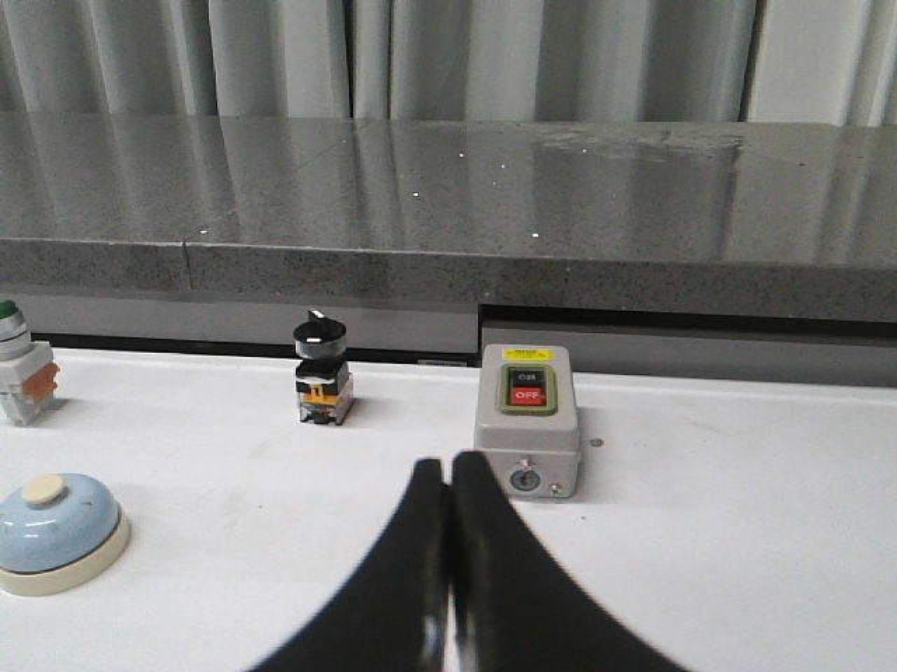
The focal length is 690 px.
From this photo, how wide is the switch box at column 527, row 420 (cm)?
5.5 cm.
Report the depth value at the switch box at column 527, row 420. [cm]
38.3 cm.
